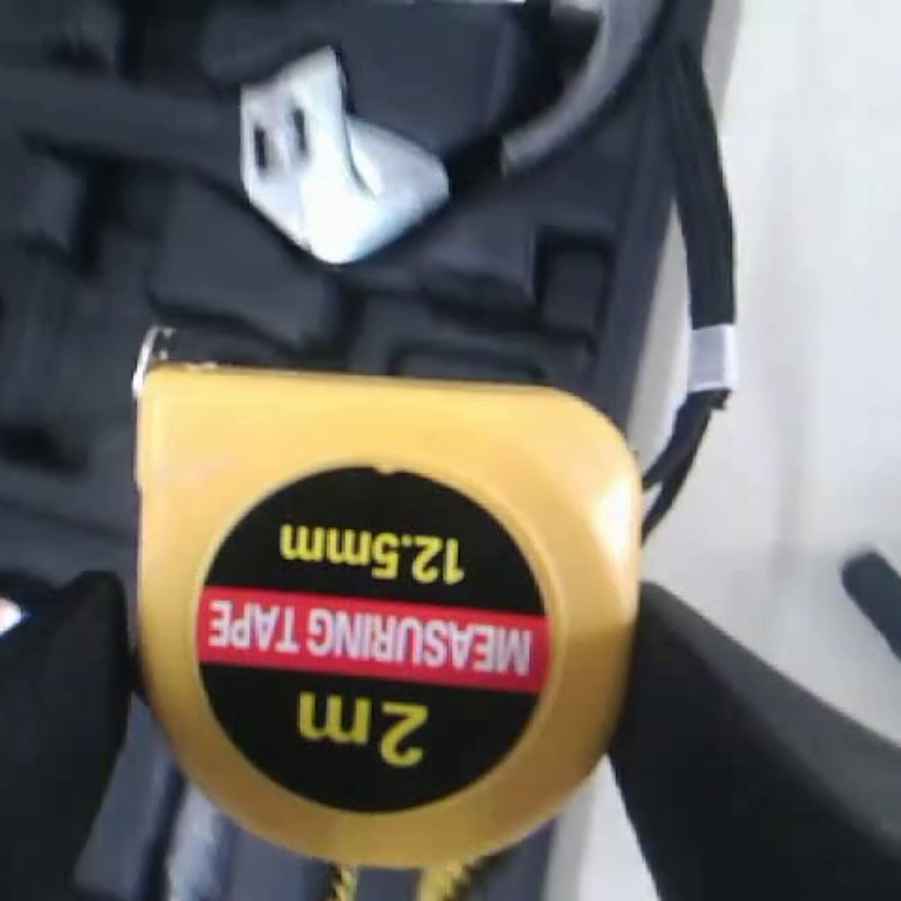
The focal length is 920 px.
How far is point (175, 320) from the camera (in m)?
0.246
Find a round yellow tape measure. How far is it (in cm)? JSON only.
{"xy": [389, 592], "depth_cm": 10.6}
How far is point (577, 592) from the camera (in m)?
0.105
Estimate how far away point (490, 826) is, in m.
0.108
